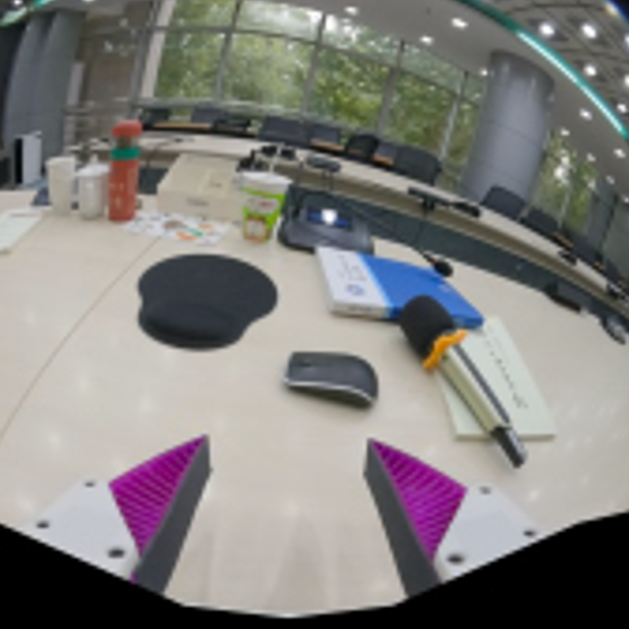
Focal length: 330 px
- Checking: how far is the spot at 162,353 from my camera right now (cm)?
= 34.0
- What distance is the spot at 61,121 from the camera at (cm)?
= 322.7
- What's the camera depth reading for the spot at 234,555 (cm)?
= 18.7
- How far from the spot at 234,555 is the spot at 114,327 (cm)?
= 29.7
- Compared with the spot at 428,496, is the spot at 121,215 farther from the camera? (Y/N)
= Y
